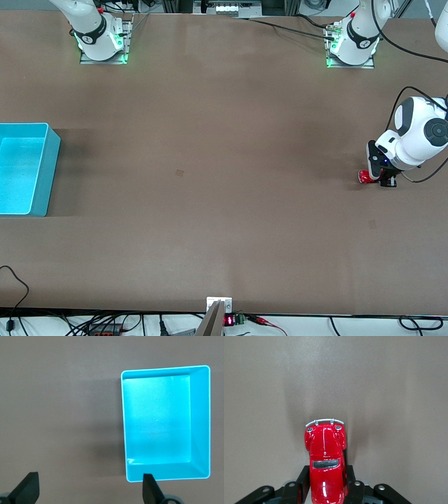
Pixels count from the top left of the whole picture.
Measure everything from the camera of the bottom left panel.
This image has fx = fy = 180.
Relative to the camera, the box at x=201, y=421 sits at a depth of 538 millimeters.
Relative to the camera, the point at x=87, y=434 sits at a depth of 606 millimeters.
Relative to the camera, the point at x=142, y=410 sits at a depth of 595 millimeters.
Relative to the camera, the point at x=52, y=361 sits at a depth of 571 millimeters.
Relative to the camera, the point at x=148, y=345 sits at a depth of 567 millimeters.
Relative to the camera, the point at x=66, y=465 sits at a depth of 621 millimeters.
